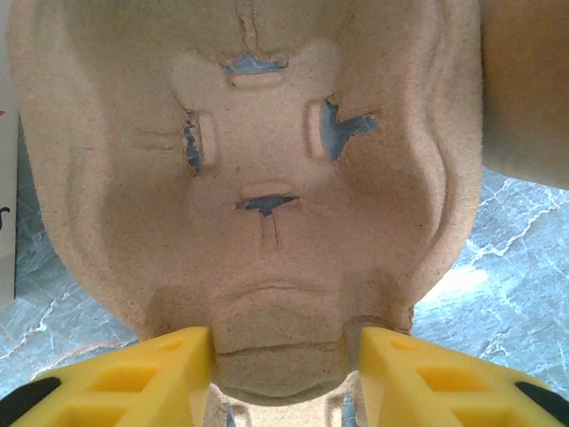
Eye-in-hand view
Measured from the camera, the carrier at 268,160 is 0.123 metres away.
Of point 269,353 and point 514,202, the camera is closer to point 269,353.
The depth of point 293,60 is 0.119 metres.
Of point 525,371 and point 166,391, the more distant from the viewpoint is point 525,371.
